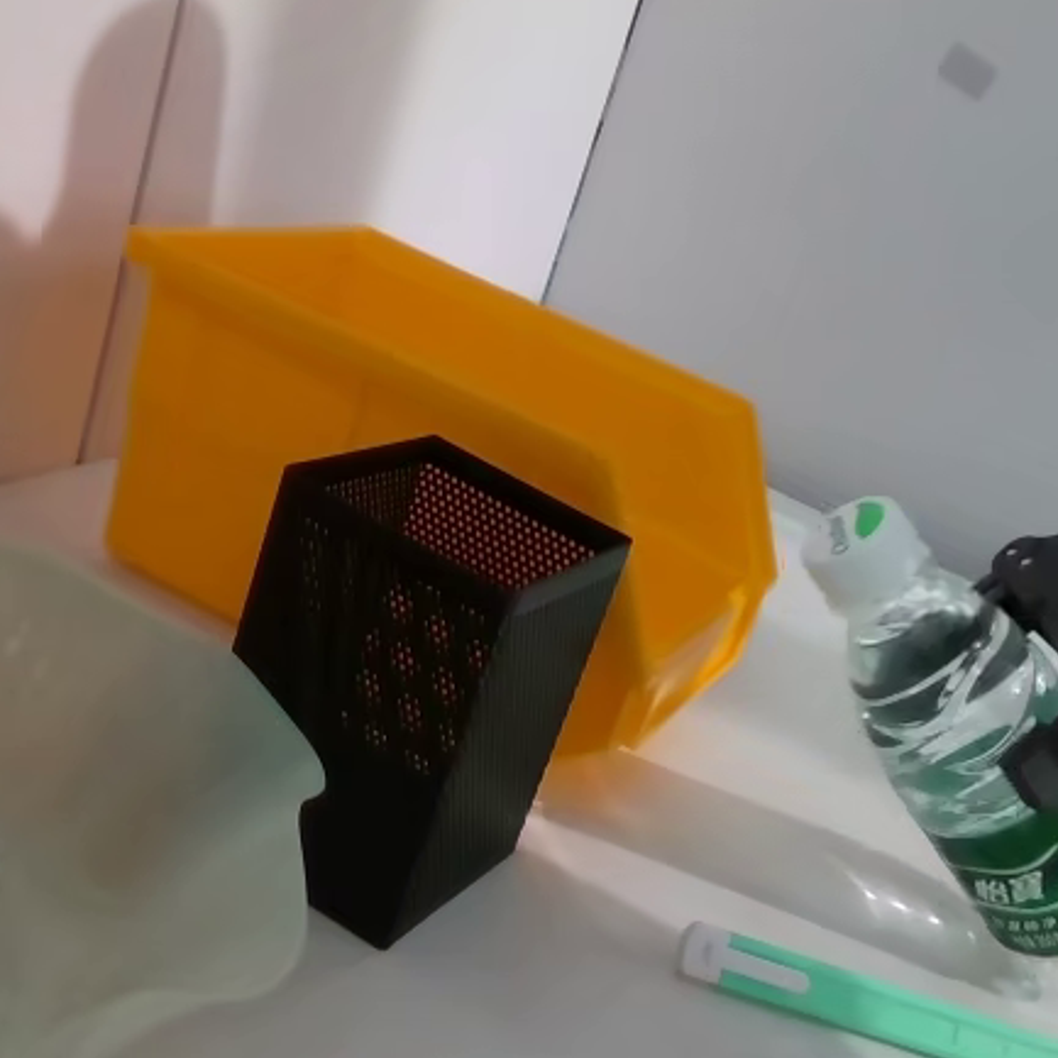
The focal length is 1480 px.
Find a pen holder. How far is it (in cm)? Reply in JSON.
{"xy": [426, 660], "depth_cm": 36.3}
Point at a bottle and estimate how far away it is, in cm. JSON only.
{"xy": [983, 766], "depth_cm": 41.6}
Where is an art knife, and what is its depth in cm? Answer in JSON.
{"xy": [888, 1015], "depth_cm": 42.5}
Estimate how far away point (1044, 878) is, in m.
0.426
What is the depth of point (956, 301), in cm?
87.4
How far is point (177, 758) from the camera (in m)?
0.365
